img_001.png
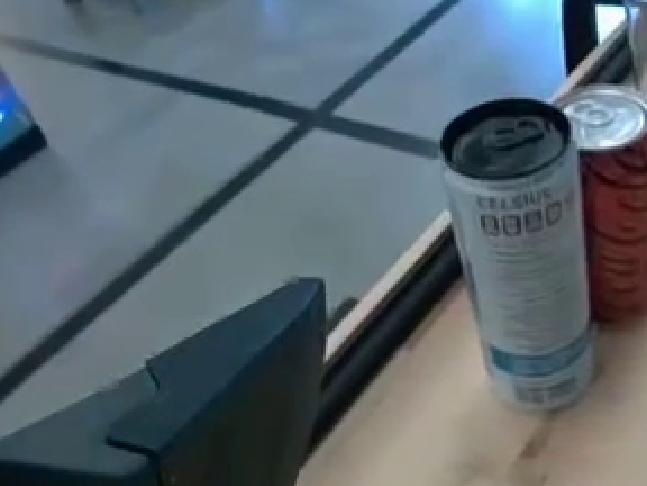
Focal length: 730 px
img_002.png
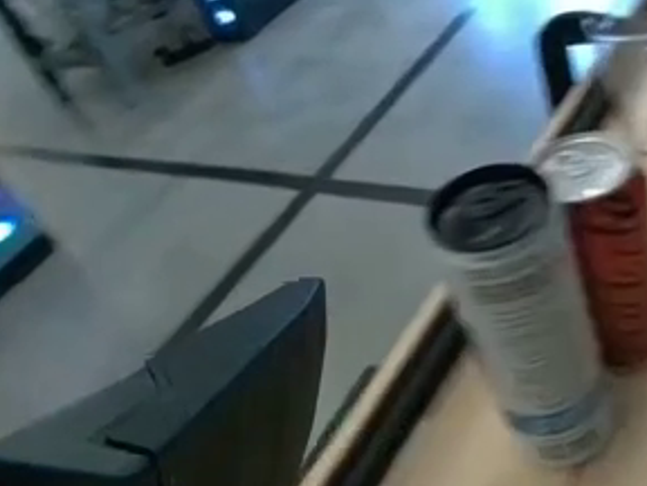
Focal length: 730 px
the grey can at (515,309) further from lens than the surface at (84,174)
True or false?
false

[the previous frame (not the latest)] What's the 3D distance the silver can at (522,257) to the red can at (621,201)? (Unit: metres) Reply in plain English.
I get 0.07 m.

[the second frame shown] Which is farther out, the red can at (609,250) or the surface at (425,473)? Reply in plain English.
The surface at (425,473) is more distant.

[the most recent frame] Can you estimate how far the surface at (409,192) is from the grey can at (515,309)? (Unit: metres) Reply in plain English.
Roughly 1.78 m in a straight line.

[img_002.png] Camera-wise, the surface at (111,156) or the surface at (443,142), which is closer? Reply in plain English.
It's the surface at (443,142).

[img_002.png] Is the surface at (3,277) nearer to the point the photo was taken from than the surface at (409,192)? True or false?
false

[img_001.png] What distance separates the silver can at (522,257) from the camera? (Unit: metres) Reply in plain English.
I'd say 0.29 m.

